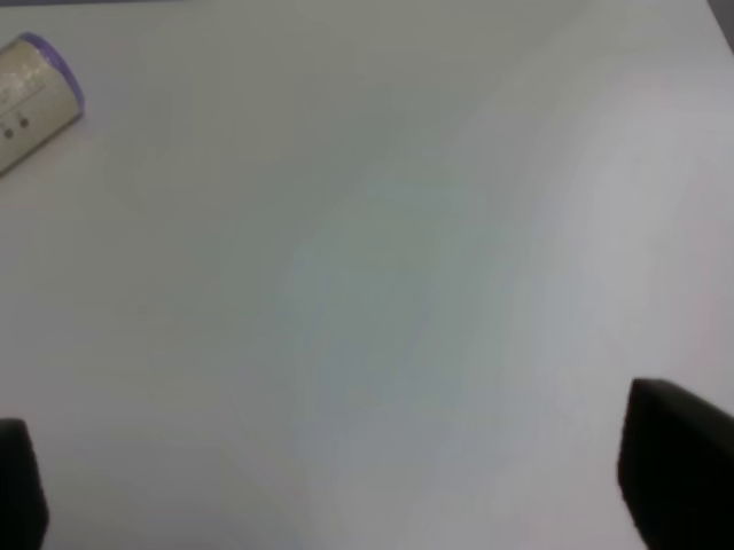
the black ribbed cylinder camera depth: not in the image
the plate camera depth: not found
